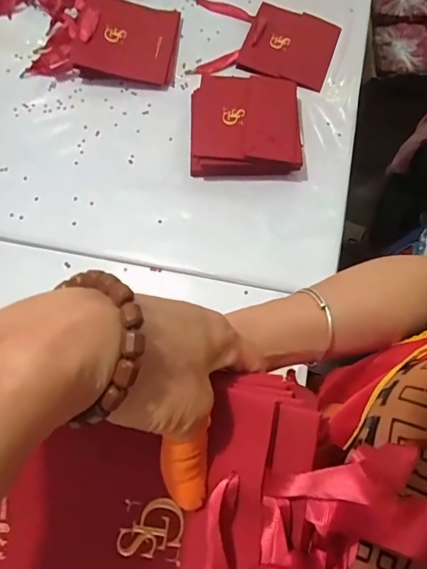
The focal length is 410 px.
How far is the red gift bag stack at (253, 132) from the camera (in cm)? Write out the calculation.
Opposite edges: (191, 126), (300, 126)
Physical span ≈ 15.5 cm
Span in pixels = 300 − 191 = 109 px
Depth = focal length × physical span ÷ span in pixels = 410 × 15.5 ÷ 109 = 58.3 cm
